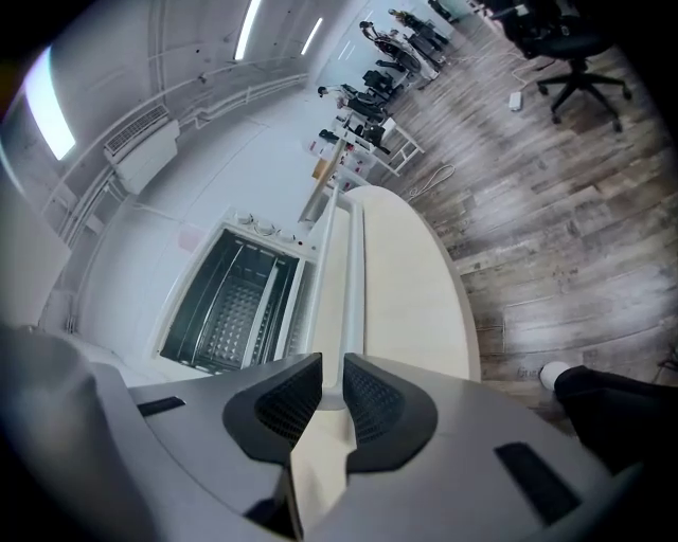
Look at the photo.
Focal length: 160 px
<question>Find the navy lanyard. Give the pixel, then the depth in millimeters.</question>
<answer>not in view</answer>
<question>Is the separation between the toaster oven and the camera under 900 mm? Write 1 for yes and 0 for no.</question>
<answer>1</answer>
